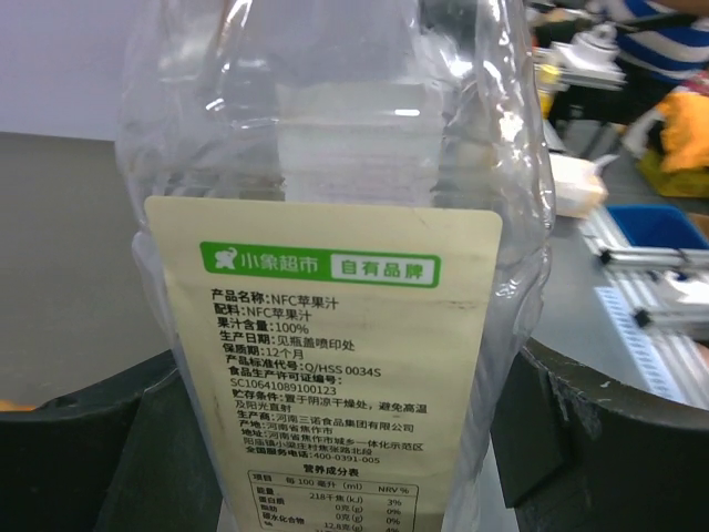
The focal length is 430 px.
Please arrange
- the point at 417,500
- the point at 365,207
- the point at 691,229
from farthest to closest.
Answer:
the point at 691,229 → the point at 417,500 → the point at 365,207

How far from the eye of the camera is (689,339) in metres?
0.68

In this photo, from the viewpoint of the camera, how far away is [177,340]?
8.0 centimetres

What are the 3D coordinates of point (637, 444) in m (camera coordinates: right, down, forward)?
(0.040, 0.026, 0.061)

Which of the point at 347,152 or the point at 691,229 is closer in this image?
the point at 347,152

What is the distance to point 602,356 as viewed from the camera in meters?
0.62

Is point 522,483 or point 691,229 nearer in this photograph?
point 522,483

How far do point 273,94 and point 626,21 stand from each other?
1.49 meters

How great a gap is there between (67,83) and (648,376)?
0.97m

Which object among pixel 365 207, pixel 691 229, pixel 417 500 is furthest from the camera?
pixel 691 229

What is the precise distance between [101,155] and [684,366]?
95.9cm

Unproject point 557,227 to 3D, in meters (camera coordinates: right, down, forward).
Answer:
(0.365, -0.072, 0.797)

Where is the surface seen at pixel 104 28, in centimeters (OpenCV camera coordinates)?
(-36.8, -34.3, 61.6)

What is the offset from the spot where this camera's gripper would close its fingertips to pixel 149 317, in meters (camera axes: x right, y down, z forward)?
(-0.258, 0.043, 0.374)

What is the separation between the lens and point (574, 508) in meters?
0.08

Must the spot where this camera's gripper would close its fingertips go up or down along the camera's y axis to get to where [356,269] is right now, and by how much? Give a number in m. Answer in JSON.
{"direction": "up", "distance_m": 0.019}

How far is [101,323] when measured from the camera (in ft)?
1.66

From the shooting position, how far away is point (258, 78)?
0.07 metres

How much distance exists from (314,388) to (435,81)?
0.190ft

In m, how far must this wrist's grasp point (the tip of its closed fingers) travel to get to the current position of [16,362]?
0.49

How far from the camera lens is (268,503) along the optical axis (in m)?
0.10

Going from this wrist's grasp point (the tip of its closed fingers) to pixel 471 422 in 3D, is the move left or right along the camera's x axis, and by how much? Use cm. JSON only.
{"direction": "right", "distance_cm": 2.2}

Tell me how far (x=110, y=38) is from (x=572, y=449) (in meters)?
0.77

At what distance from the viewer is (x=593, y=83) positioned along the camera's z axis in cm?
125.0

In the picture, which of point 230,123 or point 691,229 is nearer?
point 230,123

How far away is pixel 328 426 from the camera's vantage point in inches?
3.39

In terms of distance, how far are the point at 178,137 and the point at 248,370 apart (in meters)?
0.04
